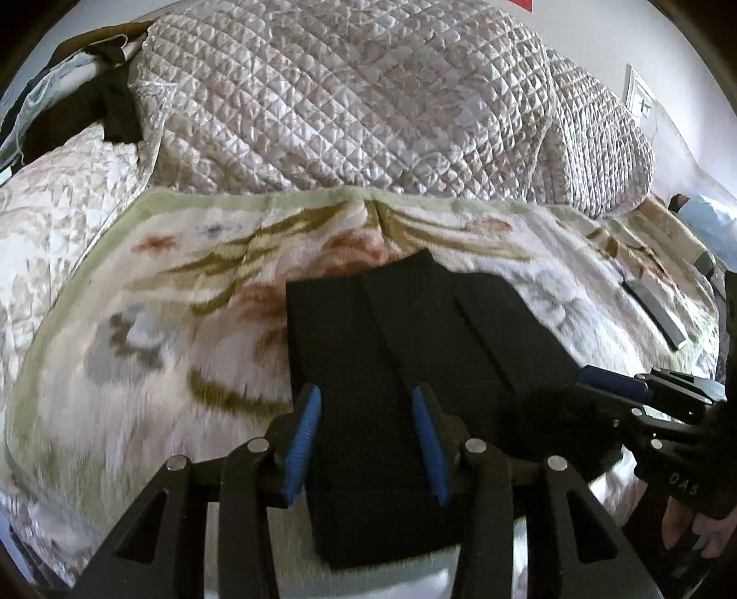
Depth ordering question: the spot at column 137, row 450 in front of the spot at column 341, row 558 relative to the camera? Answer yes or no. No.
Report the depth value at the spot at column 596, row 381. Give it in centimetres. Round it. 13 centimeters.
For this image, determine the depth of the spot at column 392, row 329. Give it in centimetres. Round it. 18 centimeters.
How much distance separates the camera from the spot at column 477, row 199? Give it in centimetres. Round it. 48 centimeters.
